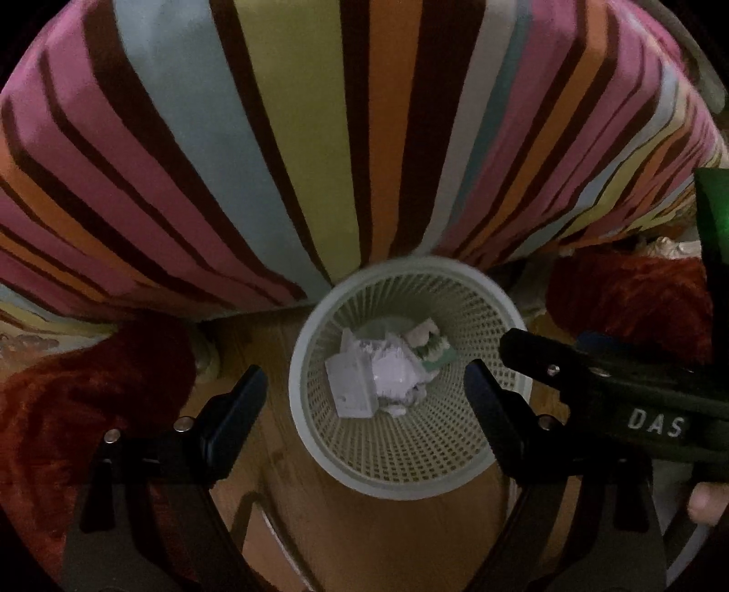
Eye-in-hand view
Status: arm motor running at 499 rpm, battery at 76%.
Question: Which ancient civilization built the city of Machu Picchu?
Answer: The Inca

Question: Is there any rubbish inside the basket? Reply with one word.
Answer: Yes

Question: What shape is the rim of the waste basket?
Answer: The rim of the basket is round.

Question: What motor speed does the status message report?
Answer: 499 rpm

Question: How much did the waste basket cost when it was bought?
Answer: The photo can't tell me what the basket cost.

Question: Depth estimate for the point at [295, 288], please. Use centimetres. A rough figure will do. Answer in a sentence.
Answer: From the viewpoint of this photo, the point at [295, 288] is 27cm away.

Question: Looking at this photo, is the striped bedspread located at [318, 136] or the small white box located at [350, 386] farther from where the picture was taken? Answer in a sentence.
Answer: Out of the striped bedspread located at [318, 136] and the small white box located at [350, 386], the one further from the camera is the small white box.

